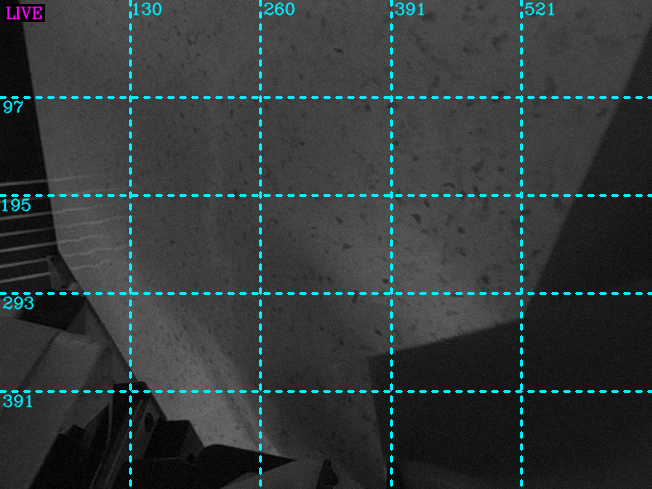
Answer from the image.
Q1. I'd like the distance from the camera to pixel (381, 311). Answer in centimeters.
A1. 14.5cm

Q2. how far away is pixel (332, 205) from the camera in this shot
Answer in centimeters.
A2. 15.5cm

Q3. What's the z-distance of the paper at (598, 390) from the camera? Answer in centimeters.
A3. 8.0cm

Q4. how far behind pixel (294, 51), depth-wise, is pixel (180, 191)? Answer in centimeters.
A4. 9.4cm

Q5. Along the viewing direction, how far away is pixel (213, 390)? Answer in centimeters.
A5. 26.4cm

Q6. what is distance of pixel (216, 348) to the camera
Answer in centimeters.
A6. 25.1cm

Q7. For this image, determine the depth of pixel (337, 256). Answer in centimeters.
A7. 15.7cm

